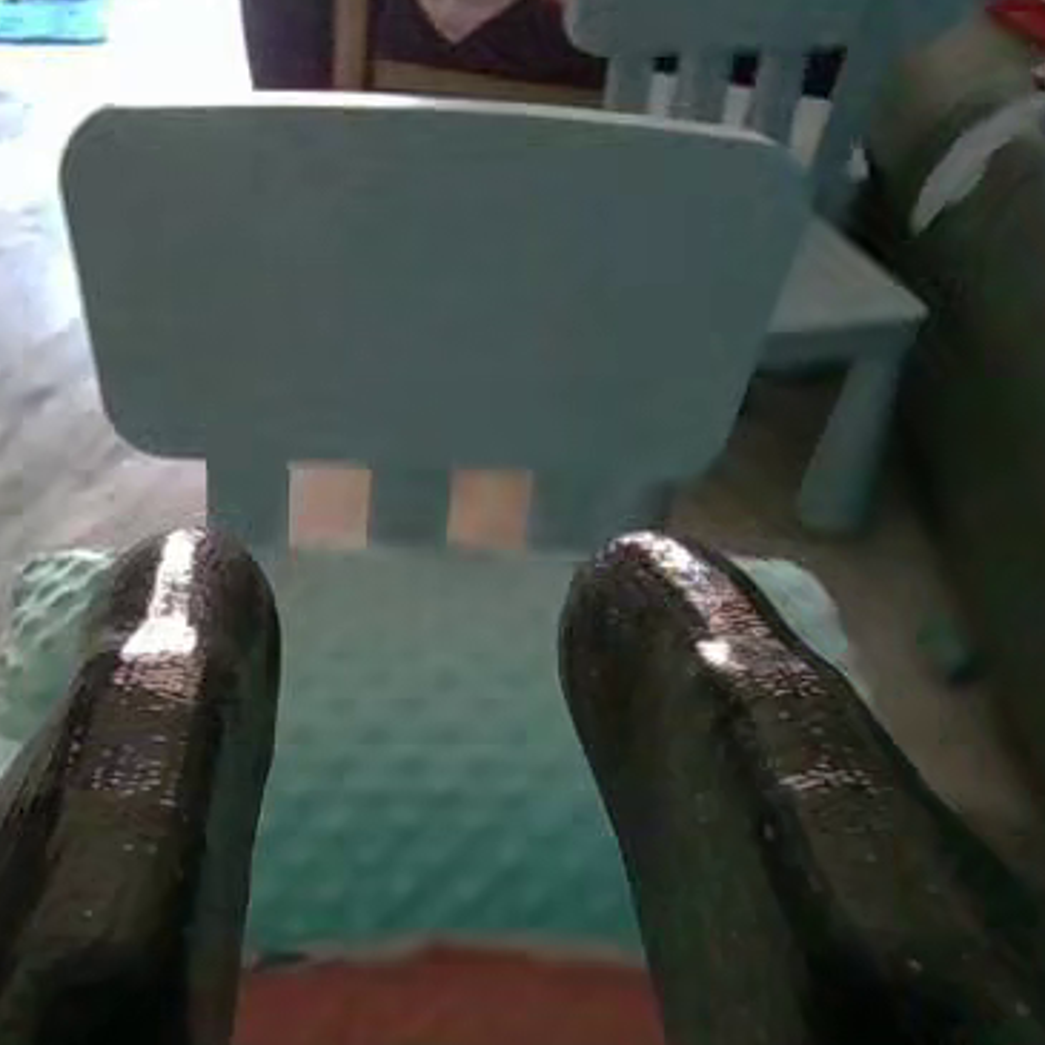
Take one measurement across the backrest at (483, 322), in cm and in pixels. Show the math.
Real size: about 36.9 cm
Edges: (87, 322), (765, 322)
Apparent size = 765 - 87 = 678 px
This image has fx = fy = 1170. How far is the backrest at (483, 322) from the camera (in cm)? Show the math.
Distance from the camera = focal length * real size / apparent size = 1170 * 36.9 / 678 = 63.7 cm
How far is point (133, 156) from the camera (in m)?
0.59
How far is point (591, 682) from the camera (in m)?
0.10
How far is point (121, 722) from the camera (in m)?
0.07
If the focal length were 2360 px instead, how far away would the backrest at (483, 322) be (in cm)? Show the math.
Distance from the camera = focal length * real size / apparent size = 2360 * 36.9 / 678 = 128.4 cm
